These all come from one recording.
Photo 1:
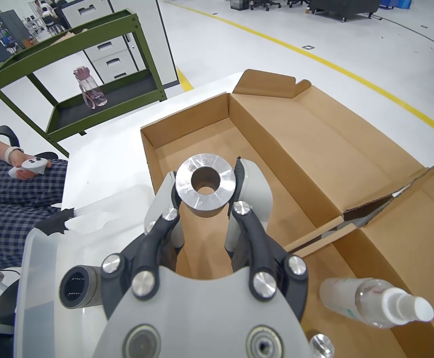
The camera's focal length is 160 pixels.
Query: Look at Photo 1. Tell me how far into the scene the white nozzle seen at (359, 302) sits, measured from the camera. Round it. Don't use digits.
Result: five inches
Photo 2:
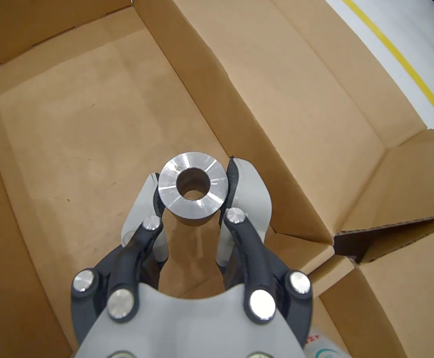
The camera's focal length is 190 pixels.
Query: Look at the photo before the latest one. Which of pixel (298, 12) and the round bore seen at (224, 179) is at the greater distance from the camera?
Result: pixel (298, 12)
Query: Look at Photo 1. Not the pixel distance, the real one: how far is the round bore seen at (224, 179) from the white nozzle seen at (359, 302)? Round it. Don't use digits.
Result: six inches
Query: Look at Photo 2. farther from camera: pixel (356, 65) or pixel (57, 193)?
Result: pixel (356, 65)
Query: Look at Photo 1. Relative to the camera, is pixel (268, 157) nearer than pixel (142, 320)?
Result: no
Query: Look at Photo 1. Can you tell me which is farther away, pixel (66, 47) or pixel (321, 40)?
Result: pixel (321, 40)
